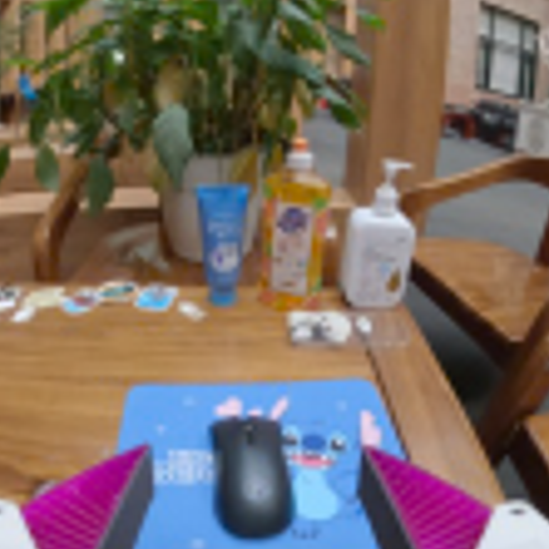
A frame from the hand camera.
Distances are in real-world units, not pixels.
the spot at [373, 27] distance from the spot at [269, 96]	29.9 cm
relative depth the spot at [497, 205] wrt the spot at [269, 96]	238.1 cm
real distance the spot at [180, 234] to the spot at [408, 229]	64.9 cm
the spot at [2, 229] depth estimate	150.0 cm
